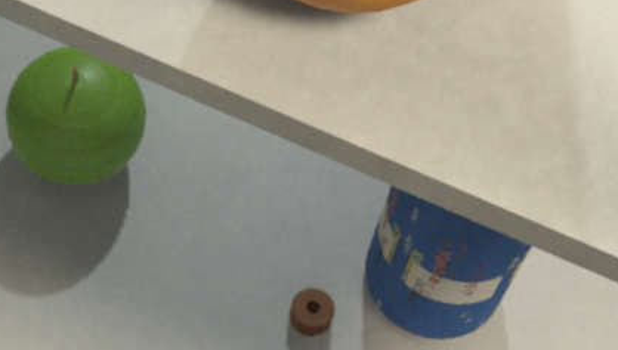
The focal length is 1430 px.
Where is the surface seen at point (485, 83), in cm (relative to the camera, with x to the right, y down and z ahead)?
(4.6, -2.4, 37.8)

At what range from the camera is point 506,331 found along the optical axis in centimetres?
67.7

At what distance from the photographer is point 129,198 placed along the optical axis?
0.69 meters

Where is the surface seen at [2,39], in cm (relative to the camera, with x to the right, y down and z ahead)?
(-15.6, -6.9, 72.2)

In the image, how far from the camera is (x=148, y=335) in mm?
653

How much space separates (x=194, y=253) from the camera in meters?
0.68

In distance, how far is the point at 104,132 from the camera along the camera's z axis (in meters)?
0.64

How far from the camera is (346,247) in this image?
0.69 metres

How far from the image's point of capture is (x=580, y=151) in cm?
37.1

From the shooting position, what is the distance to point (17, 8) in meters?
0.38

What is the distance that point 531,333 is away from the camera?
0.68m

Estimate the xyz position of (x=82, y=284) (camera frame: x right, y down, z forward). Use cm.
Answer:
(-10.5, 5.1, 66.2)
